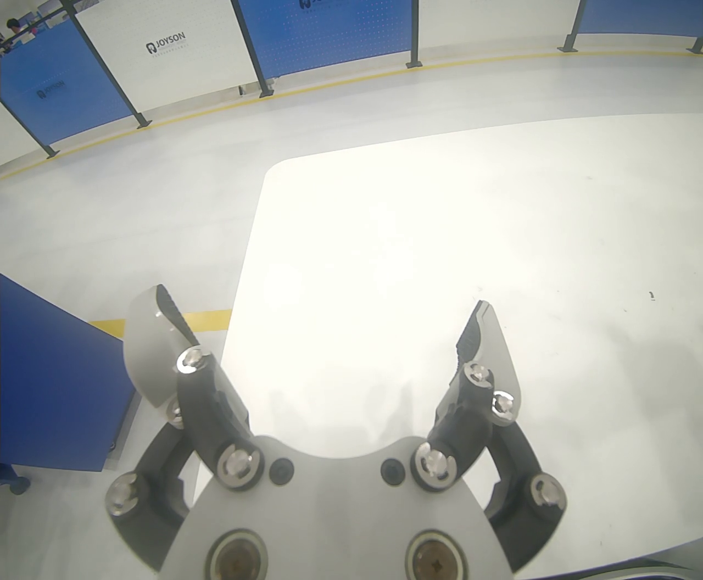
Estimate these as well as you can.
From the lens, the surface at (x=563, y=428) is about 8.2 inches away.
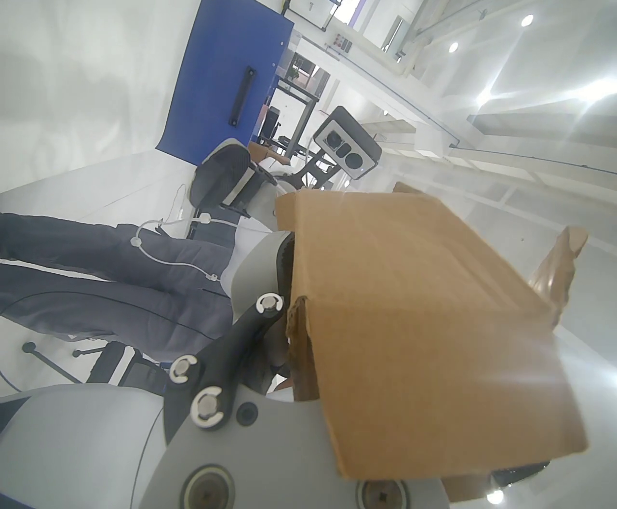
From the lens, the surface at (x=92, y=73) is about 9.5 inches away.
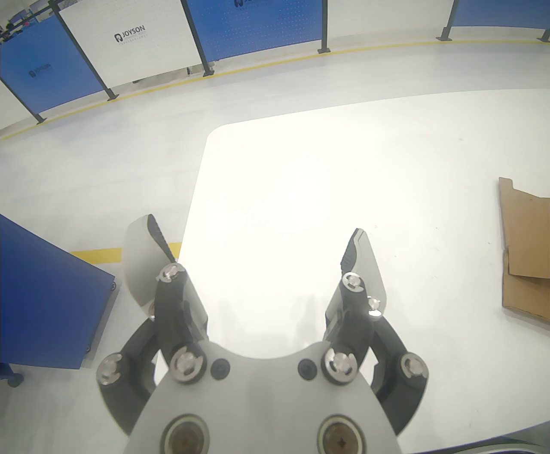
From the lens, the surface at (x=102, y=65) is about 101.2 inches away.
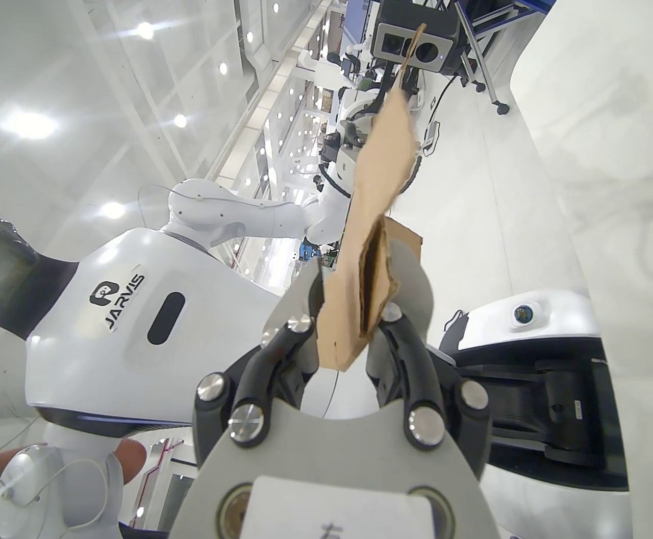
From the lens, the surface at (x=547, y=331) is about 21.3 inches away.
